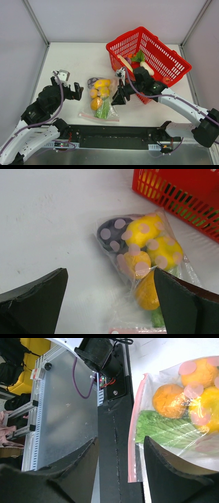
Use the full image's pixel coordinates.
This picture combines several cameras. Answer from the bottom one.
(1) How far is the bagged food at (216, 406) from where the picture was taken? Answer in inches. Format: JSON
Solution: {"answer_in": 7.1}
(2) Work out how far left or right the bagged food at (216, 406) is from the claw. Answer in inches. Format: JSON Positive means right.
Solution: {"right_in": 4.6}
